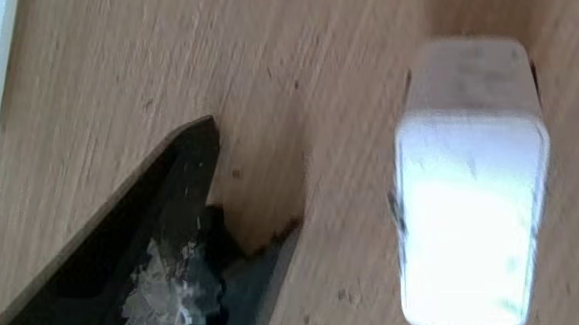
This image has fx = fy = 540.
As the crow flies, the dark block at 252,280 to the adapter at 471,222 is 0.094 m.
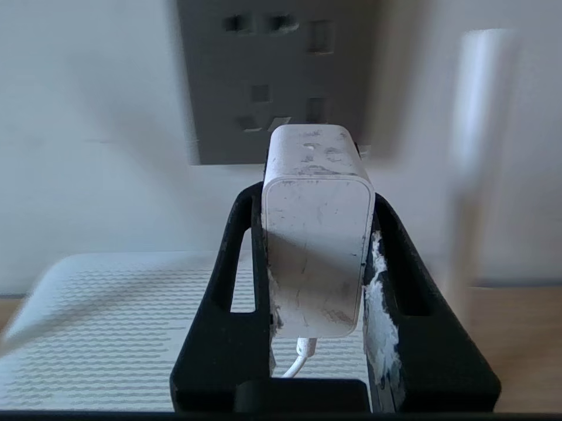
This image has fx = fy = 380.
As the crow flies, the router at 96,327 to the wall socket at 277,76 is 0.170 m.
